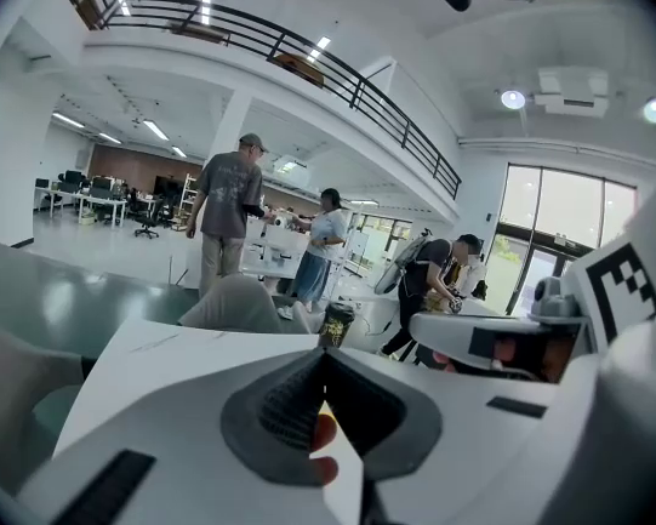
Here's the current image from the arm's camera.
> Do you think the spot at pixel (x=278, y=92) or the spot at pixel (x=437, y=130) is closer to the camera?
the spot at pixel (x=278, y=92)
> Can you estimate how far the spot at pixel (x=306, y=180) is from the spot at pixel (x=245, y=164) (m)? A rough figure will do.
1.0 m
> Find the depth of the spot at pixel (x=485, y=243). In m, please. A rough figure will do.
3.6 m
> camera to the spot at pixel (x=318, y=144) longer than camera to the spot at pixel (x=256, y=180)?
yes
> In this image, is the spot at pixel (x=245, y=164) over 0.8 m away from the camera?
yes
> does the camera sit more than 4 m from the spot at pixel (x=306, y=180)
no
